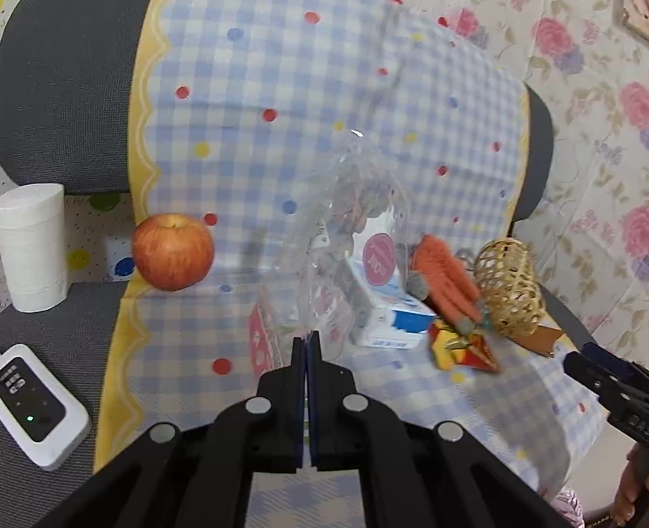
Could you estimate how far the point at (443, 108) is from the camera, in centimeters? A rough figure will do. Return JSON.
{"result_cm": 33}
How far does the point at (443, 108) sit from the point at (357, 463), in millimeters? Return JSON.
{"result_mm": 395}
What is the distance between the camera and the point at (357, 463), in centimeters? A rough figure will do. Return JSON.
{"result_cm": 6}
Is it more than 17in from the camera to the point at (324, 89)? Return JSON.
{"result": false}
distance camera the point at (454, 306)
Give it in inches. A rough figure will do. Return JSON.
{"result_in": 12}
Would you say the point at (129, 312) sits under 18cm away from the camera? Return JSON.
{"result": false}
